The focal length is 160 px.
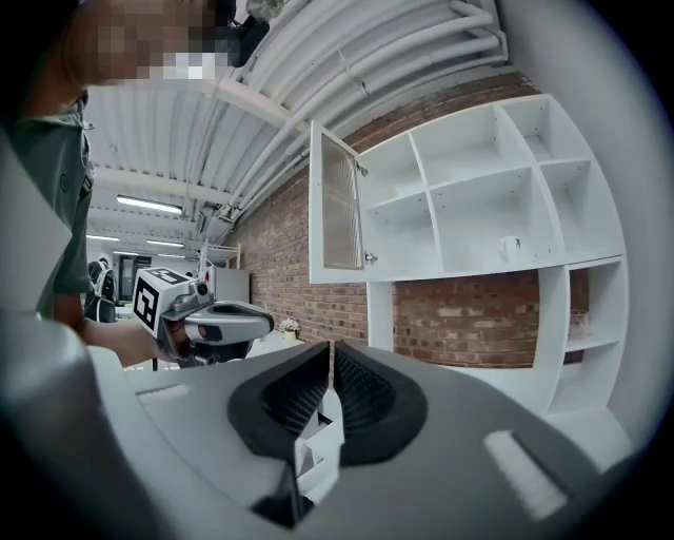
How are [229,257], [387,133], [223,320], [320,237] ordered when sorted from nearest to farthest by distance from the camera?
1. [223,320]
2. [320,237]
3. [387,133]
4. [229,257]

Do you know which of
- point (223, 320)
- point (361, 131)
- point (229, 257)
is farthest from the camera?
point (229, 257)

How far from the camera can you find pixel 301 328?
56.39 inches

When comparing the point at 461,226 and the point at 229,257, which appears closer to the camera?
the point at 461,226

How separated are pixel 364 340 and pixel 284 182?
76.27 inches

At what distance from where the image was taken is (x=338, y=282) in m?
0.517

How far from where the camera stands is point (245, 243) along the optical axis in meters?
2.630

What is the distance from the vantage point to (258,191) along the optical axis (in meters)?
1.930

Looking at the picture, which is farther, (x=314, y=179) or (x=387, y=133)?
(x=387, y=133)

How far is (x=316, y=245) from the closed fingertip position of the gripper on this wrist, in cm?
38.6

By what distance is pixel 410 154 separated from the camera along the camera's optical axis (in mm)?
692

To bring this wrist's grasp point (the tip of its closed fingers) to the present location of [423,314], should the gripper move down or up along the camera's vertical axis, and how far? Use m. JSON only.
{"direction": "down", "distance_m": 0.206}

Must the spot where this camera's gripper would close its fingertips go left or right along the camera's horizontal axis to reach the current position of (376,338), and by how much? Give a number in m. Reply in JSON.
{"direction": "right", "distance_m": 0.195}

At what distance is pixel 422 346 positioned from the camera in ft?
2.433

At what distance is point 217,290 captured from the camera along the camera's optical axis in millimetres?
1871

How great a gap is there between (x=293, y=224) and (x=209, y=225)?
2.747 metres

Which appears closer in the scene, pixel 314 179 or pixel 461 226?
pixel 314 179

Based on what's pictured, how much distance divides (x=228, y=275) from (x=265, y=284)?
0.622 meters

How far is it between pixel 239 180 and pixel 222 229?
5.465ft

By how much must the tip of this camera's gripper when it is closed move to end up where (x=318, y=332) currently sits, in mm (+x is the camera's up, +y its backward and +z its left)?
(-510, -1173, 123)

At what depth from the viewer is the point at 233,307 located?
21.5 cm

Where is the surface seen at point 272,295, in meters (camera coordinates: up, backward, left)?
(-0.365, -1.840, 0.744)

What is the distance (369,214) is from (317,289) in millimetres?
808

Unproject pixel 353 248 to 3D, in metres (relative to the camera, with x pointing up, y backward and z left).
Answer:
(0.065, -0.597, -0.072)

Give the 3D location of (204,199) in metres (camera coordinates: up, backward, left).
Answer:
(1.145, -2.234, 2.254)

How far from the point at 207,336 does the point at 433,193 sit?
74.1cm

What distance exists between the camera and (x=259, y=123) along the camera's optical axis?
1.275m
